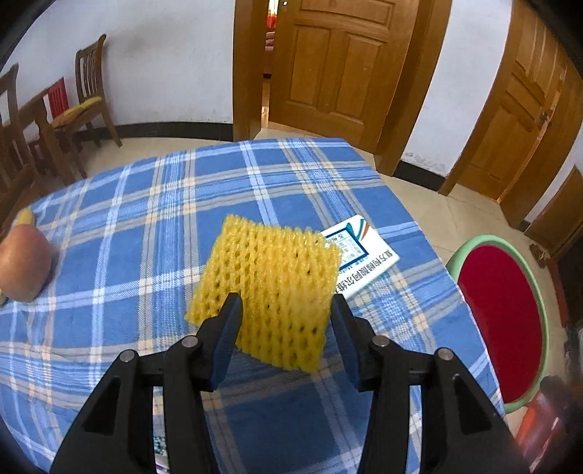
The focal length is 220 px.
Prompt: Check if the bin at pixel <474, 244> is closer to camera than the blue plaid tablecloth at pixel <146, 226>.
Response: No.

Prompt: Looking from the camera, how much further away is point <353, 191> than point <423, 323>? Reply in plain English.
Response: The gap is 81 millimeters.

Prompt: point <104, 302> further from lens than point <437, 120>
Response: No.

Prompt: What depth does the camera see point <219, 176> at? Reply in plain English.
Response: Close to 212 millimeters.

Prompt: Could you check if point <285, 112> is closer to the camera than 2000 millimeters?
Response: Yes.

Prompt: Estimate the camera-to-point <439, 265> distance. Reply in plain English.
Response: Maybe 173 millimeters.

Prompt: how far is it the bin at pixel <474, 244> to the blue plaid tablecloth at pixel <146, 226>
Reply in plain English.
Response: 365 millimeters

